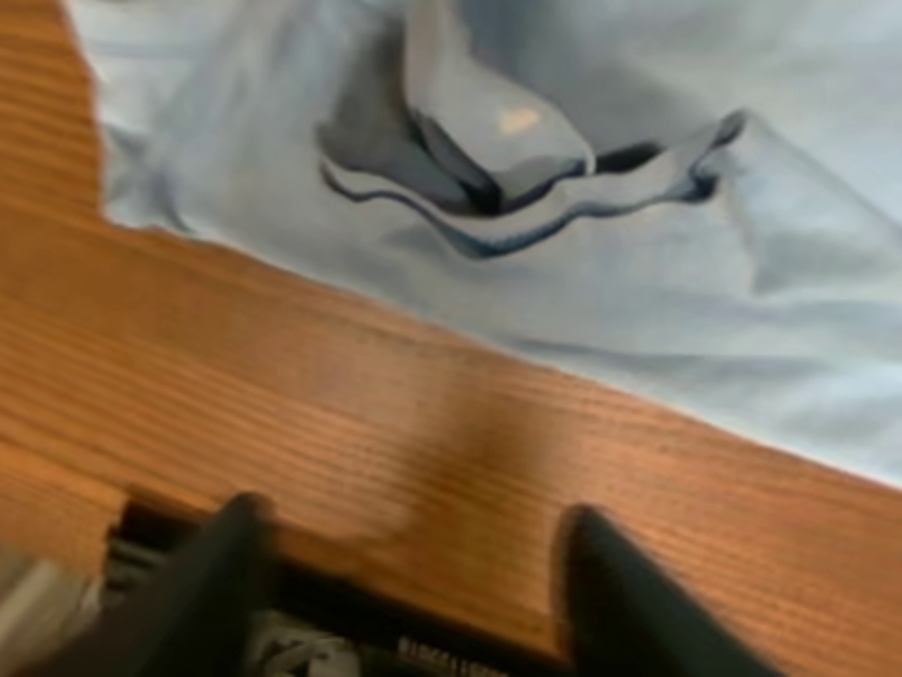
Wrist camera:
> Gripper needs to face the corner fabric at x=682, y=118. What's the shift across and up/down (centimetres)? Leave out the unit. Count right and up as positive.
+7.4, +2.2
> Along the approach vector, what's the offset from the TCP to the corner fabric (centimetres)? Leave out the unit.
13.2
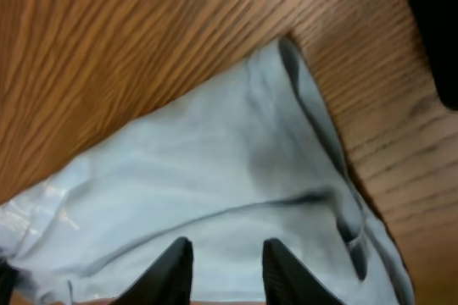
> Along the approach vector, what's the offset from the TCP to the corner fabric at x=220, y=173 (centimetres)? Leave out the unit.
6.9
